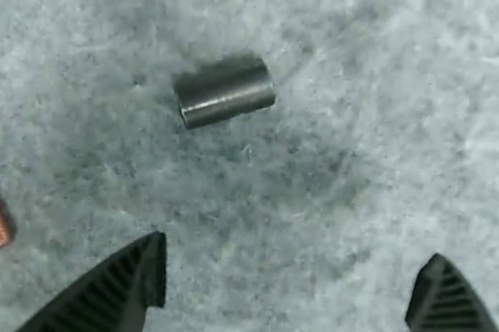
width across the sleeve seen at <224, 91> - 1.3 inches
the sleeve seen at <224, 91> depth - 6.4 inches
